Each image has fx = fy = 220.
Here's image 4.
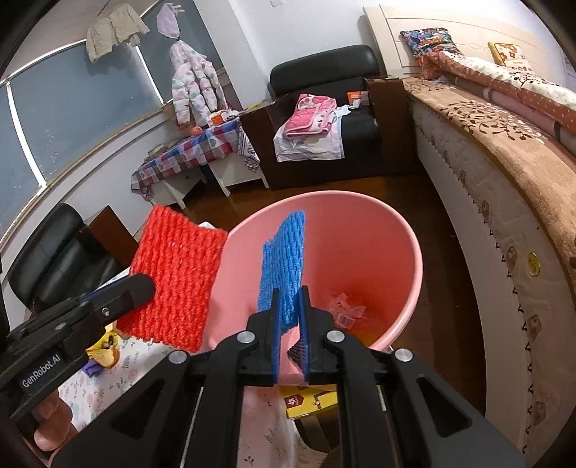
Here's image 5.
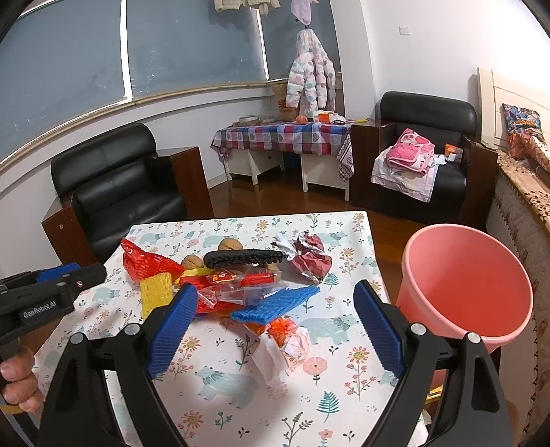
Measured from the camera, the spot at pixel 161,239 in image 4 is 12.9 centimetres away.
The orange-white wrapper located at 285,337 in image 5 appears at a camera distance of 17.7 centimetres.
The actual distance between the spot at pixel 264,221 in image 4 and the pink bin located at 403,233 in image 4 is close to 17.3 centimetres.
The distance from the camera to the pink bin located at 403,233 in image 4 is 19.0 centimetres.
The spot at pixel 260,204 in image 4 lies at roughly 139.5 centimetres from the camera.
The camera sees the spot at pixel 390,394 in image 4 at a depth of 5.7 centimetres.
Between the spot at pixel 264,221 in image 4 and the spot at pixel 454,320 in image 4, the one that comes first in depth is the spot at pixel 264,221 in image 4.
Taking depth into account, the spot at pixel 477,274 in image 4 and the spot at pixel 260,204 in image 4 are 122.6 centimetres apart.
